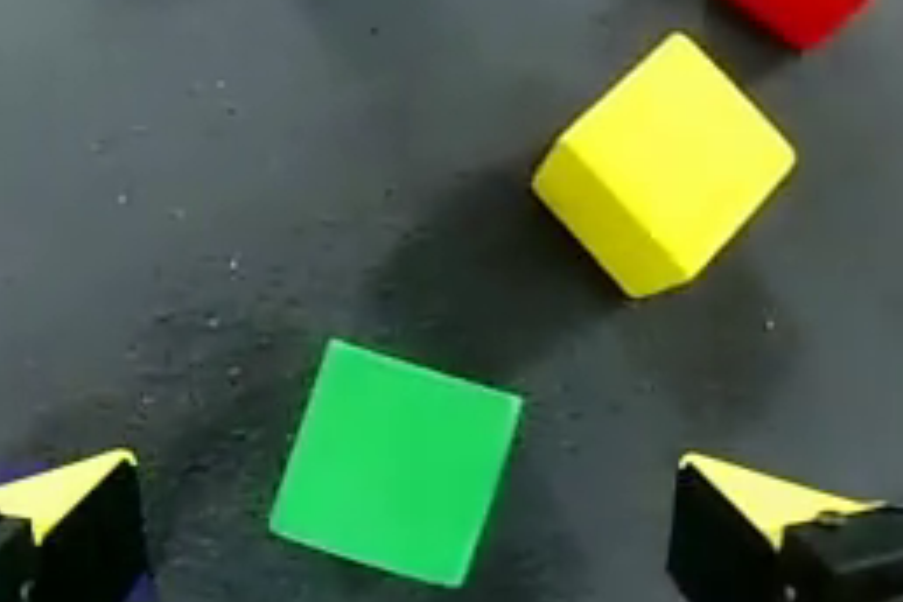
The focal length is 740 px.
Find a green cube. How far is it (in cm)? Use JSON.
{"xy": [397, 446], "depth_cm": 10.4}
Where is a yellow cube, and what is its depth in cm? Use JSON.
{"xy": [656, 180], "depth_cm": 11.3}
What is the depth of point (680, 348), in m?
0.136
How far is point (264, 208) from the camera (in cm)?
14.2
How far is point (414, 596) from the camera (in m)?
0.125
